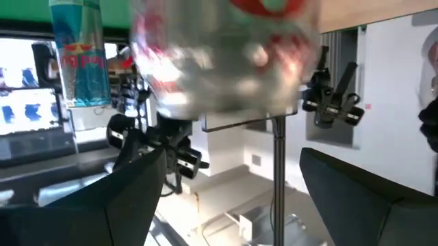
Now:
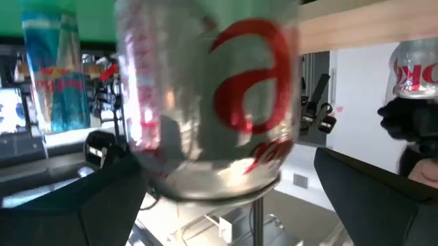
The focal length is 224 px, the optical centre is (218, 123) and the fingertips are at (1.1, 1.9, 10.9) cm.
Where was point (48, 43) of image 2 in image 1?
[71, 20]
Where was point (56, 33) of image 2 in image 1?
[79, 8]
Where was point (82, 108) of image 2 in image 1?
[104, 86]
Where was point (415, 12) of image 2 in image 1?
out of view
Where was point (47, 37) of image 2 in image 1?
[71, 13]
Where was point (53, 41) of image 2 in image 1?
[76, 17]
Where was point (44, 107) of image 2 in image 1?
[68, 83]
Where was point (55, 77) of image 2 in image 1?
[78, 53]
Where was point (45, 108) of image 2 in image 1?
[69, 83]
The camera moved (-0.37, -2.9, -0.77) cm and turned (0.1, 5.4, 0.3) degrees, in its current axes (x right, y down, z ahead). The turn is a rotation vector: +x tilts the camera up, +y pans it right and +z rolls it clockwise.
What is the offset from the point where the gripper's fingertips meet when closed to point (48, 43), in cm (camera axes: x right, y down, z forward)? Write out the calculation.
Same point in image 1: (71, 20)
Lens distortion: small
Corrected for the turn = (71, 20) rotated by (-0.1, -5.4, -0.3) degrees = (38, 14)
Parallax in y = 14 − 43 = -29 px
Pixels from centre = 14 − 123 = -109 px
Depth = (focal length × move down − pixels from centre × move ahead) ÷ parallax = (224 × (-2.9) − (-109) × (-0.77)) ÷ (-29) = (-649.6 − 83.93) ÷ (-29) = -733.53 ÷ (-29) = 25.3 cm
Right of the camera ≈ -19.5 cm
Down from the camera ≈ -9.2 cm
From the fingertips = (right, down, depth) − fingertips = (-19.5, -9.2, 25.3) − (1.1, 1.9, 10.9) = (-20.6, -11.1, 14.4) cm
Between the fingers? no
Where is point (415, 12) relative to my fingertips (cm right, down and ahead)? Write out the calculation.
Same point in image 1: out of view, so can't triangulate
Depth by eye ≈ 15.8 cm
Right of the camera = (x − centre x) × depth ÷ focal length = (415 − 218) × 15.8 ÷ 224 = 13.9 cm
Down from the camera = (y − centre y) × depth ÷ focal length = (12 − 123) × 15.8 ÷ 224 = -7.8 cm
From the fingertips = (right, down, depth) − fingertips = (13.9, -7.8, 15.8) − (1.1, 1.9, 10.9) = (12.8, -9.7, 4.9) cm
Between the fingers? no
